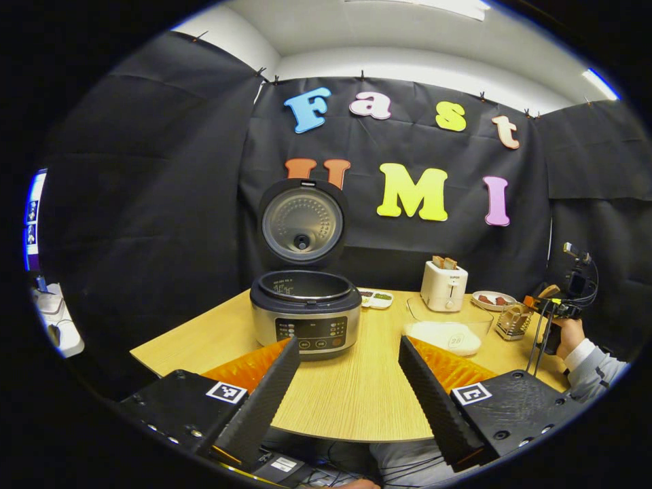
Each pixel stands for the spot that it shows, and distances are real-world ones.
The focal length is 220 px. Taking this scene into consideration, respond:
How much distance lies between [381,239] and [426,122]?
2.513 feet

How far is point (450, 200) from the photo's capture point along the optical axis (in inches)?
35.12

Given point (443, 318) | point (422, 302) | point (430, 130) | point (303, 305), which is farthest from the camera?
point (430, 130)

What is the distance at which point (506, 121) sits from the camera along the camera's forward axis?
73.6cm

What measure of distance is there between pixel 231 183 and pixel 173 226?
39.4 centimetres

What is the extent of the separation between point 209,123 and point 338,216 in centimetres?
87.5

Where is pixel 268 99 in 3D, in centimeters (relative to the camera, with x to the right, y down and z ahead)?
(-39.0, -98.2, 99.6)

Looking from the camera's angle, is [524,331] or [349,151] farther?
[349,151]

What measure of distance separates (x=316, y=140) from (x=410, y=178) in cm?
52.1

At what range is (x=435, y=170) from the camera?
0.90m

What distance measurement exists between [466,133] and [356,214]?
0.83m

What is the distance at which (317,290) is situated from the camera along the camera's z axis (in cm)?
49.3

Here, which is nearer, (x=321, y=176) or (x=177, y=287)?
(x=177, y=287)

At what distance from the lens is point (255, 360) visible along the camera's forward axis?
4.54 inches

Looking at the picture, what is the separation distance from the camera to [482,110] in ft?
2.63

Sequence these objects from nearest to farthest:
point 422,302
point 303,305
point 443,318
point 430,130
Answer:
point 303,305
point 443,318
point 422,302
point 430,130

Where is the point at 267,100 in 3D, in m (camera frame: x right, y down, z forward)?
(-0.392, -0.969, 0.997)

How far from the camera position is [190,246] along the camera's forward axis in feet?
2.70

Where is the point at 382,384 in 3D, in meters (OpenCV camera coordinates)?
(0.087, 0.281, 0.296)

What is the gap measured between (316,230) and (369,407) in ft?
1.50

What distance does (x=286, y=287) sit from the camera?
478 mm

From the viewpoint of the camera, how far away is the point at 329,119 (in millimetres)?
978

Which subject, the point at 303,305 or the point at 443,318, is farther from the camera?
the point at 443,318
